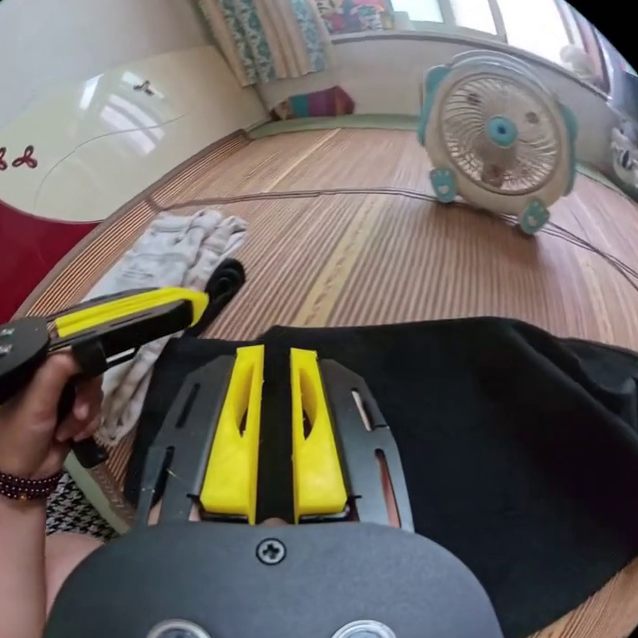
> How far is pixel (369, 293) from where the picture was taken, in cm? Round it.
34 centimetres
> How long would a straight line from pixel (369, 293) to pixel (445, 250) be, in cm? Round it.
16 centimetres
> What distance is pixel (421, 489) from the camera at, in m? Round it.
0.18 metres
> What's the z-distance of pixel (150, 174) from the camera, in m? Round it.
0.81 metres
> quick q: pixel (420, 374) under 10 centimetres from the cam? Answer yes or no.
no
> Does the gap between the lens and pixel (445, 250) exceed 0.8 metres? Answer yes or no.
no
